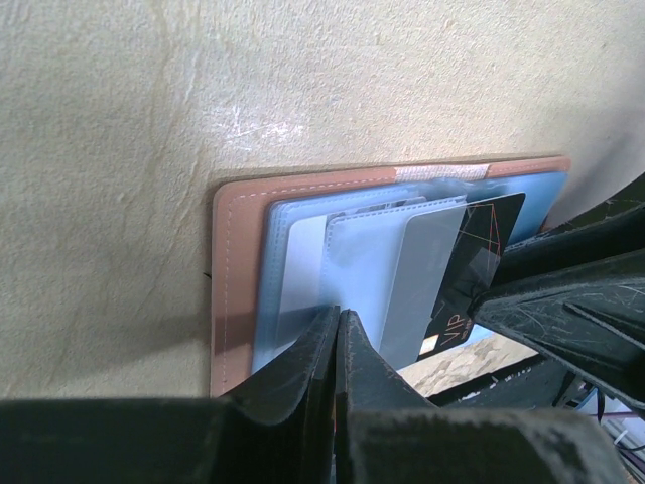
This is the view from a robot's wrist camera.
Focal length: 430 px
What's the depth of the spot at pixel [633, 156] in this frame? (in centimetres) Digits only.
22.3
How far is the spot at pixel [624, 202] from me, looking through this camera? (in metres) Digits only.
0.173
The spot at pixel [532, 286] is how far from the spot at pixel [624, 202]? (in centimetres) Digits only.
6.1
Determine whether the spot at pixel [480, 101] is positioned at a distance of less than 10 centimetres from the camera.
no
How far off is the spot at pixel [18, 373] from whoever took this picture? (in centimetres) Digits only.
11.5
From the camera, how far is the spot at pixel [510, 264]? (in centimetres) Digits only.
18.1
